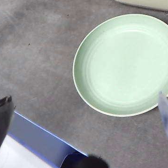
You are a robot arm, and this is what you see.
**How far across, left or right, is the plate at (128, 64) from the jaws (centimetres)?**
Should be 7.5 cm to the right.

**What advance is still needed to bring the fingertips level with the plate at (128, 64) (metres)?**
0.242 m in the pointing direction.

